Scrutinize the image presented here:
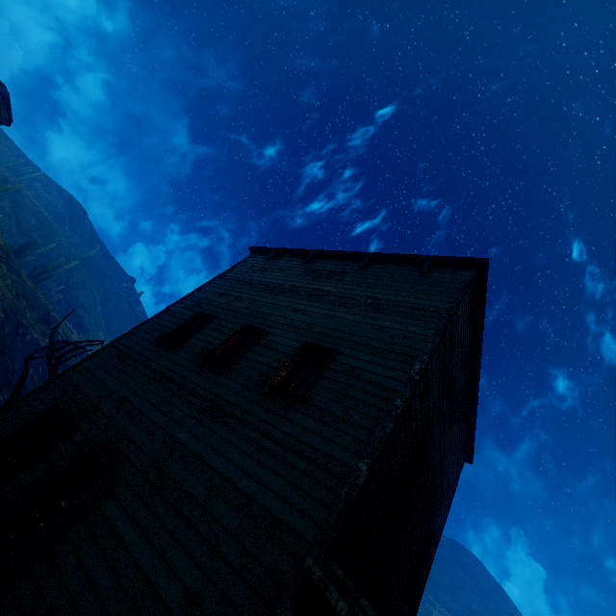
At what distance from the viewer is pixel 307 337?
22.5ft

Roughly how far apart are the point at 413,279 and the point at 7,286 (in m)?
31.2

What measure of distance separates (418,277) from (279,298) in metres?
3.73

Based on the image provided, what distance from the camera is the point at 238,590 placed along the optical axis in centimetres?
331

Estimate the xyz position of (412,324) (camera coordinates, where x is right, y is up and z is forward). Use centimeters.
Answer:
(215, -35, 634)

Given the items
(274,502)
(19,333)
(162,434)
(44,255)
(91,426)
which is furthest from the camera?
(44,255)

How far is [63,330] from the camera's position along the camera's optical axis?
102 feet

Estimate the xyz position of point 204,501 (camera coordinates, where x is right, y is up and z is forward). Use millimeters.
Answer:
(-1413, -2649, 4207)

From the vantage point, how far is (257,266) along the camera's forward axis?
36.6 ft

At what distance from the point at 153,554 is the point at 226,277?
8.27 meters

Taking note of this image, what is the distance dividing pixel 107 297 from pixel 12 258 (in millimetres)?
50359

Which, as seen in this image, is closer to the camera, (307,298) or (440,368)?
(440,368)

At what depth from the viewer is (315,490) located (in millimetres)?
4000

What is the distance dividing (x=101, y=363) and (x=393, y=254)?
8.35m

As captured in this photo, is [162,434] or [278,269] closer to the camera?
[162,434]

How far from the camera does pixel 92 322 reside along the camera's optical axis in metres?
56.5

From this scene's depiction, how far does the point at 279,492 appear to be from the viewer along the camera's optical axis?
4.08m

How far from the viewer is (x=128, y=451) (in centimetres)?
527

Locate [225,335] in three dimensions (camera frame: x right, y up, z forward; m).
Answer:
(-2.06, -0.69, 7.71)

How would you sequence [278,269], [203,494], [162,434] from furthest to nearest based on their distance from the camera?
1. [278,269]
2. [162,434]
3. [203,494]

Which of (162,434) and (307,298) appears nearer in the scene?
(162,434)

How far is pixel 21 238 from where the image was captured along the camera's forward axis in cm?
4784

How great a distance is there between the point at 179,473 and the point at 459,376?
22.8ft
